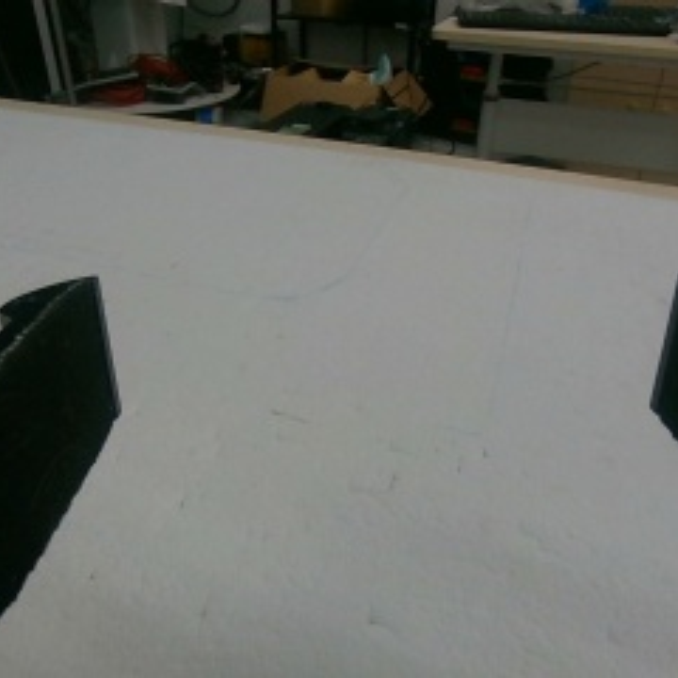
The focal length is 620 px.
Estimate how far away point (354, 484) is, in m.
0.172
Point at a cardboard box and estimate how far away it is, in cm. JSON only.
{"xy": [303, 83], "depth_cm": 238.5}
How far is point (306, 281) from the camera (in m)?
0.269
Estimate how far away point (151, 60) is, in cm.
226.8
